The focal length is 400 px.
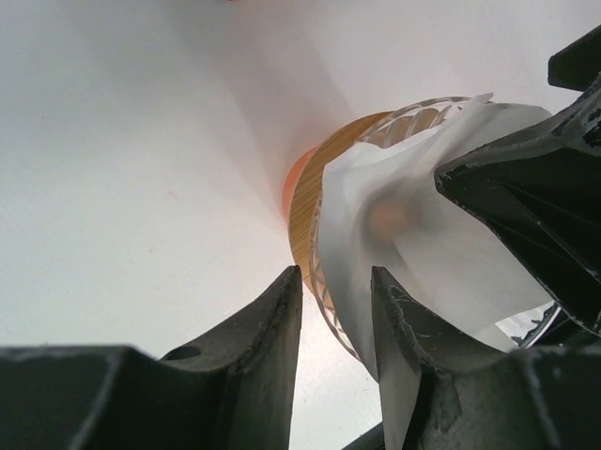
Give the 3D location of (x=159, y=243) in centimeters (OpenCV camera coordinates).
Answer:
(-10.3, 1.3, 30.7)

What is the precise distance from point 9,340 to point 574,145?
36.1 cm

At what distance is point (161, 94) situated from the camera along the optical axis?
292 mm

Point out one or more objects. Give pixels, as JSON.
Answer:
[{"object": "coffee filter", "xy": [409, 234]}]

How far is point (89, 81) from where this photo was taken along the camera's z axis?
0.286 metres

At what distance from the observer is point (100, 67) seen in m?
0.286

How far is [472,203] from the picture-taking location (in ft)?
0.463

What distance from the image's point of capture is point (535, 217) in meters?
0.114

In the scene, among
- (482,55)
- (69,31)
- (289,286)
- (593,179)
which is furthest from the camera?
(482,55)

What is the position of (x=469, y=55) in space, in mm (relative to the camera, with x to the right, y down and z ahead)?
(135, -136, 311)

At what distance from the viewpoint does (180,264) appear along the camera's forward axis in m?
0.311

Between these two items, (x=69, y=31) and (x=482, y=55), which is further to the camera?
(x=482, y=55)

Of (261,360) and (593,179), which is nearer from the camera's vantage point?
(261,360)

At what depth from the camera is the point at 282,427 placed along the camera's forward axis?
9.6cm

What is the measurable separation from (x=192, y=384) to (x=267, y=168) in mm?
268

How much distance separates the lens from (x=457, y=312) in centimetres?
15.8

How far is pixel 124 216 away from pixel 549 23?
36.9 cm

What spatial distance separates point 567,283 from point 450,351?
0.071 meters
